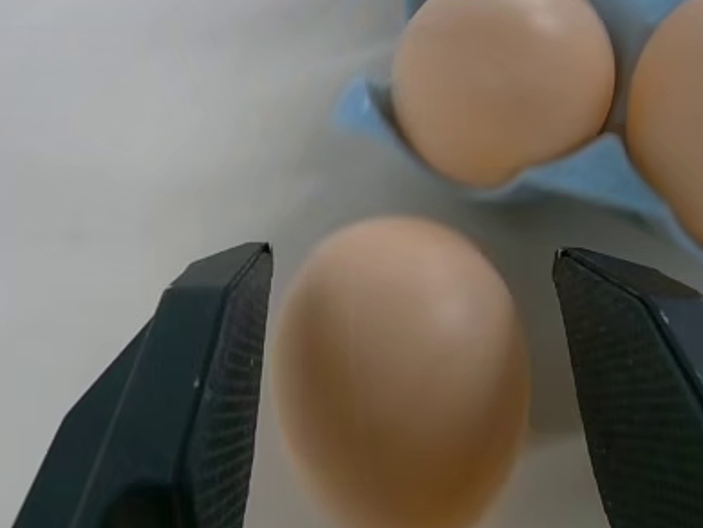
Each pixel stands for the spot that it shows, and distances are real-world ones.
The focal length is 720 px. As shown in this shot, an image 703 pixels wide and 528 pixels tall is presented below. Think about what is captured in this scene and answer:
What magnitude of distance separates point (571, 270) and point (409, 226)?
0.03 metres

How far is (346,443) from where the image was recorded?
0.09m

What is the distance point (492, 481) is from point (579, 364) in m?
0.02

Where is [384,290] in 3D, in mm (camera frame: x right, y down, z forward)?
(4, 3, 94)

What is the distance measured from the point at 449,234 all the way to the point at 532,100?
2.6cm

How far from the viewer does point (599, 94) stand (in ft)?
0.37

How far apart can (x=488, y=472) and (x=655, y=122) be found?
2.29 inches

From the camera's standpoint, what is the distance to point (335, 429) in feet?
0.31

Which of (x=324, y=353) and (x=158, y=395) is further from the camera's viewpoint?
(x=324, y=353)

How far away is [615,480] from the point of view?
83mm

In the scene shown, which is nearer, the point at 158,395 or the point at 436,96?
the point at 158,395

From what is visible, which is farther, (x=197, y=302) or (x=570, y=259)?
(x=570, y=259)

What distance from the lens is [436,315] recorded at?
92 mm

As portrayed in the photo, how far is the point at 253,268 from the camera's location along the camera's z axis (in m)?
0.10

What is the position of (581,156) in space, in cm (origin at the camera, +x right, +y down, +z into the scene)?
(3.6, -1.7, 11.1)

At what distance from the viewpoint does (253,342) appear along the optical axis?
3.69 inches

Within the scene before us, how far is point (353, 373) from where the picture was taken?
93mm

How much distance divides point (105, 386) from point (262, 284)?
0.04 metres

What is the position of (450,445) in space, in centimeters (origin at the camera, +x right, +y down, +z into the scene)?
(1.3, 2.3, 9.2)

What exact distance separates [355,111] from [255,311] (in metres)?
0.05

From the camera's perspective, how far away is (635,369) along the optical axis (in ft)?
0.26
